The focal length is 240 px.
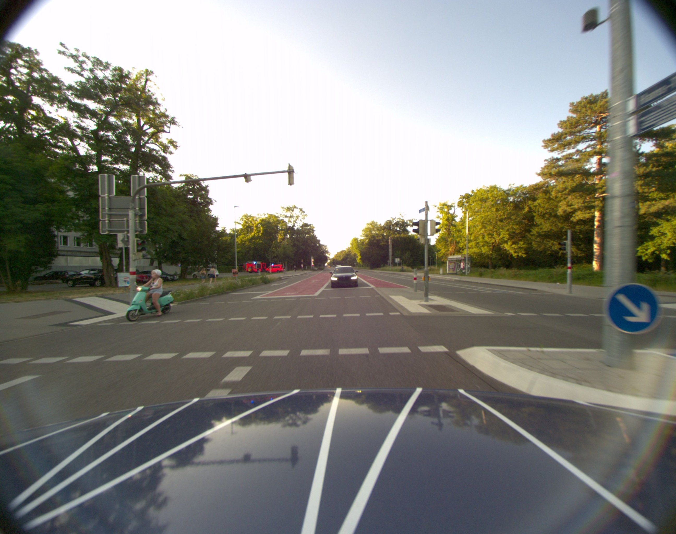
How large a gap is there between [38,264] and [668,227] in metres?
64.1

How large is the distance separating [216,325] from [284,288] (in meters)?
11.1

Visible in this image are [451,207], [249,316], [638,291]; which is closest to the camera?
[249,316]

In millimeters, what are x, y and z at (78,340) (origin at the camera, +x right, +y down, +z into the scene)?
(-6753, 1847, 6155)

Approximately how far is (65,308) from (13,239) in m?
9.34

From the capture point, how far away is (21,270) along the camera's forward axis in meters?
16.0

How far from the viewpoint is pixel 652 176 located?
98.1 feet

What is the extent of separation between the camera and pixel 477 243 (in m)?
54.3

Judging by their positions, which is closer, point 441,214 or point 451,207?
point 451,207

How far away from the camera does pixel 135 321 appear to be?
7784mm

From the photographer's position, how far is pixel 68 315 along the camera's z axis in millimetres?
9276

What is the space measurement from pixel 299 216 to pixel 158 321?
7030cm

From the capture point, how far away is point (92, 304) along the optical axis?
11.4 m

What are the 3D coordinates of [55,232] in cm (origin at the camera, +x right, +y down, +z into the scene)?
(-2148, -284, 1793)

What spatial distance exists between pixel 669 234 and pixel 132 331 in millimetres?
52698

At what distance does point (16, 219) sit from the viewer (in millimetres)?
13636

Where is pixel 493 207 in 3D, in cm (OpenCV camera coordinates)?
(2890, -1167, 4452)

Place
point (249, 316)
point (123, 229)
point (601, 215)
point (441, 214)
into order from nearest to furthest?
point (249, 316) < point (123, 229) < point (601, 215) < point (441, 214)

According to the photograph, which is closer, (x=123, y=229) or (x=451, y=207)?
(x=123, y=229)

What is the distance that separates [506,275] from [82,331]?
30.8 m

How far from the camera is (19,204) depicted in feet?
46.3

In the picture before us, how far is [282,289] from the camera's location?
58.3ft

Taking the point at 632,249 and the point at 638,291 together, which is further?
the point at 632,249
